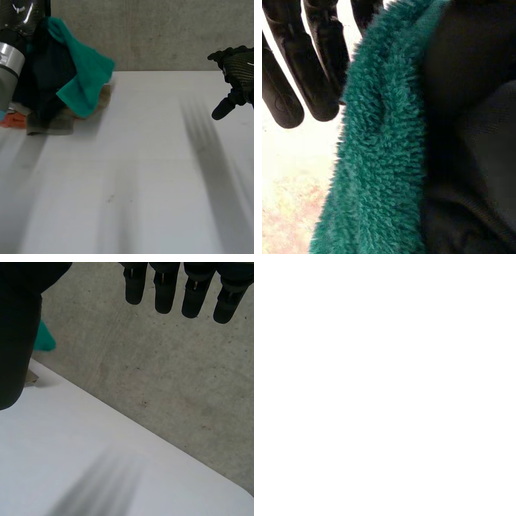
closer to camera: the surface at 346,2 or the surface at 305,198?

The surface at 305,198

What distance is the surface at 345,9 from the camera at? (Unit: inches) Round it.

25 inches

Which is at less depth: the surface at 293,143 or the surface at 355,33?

The surface at 293,143

